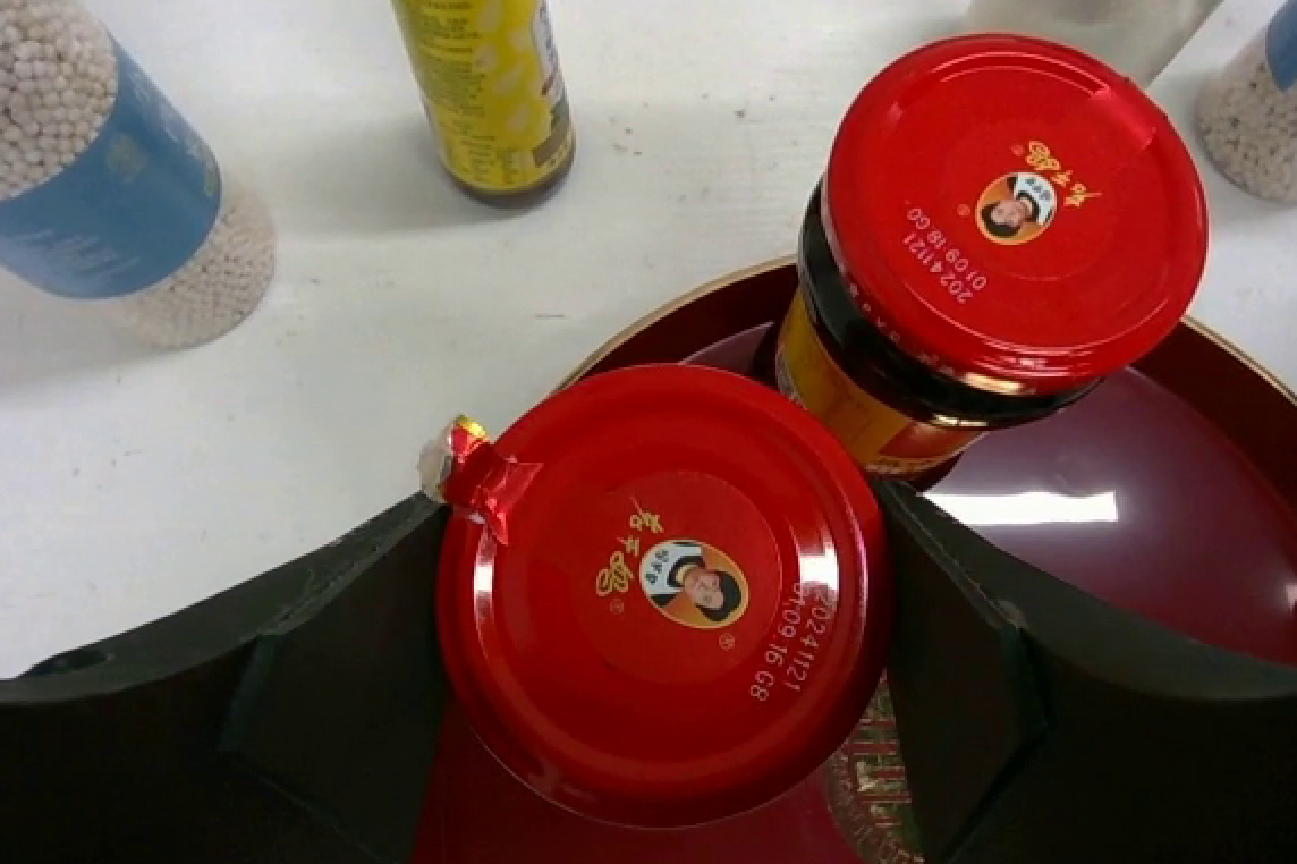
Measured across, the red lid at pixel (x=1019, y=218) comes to seven centimetres.
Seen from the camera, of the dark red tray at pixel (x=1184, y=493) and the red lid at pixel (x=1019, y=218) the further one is the dark red tray.
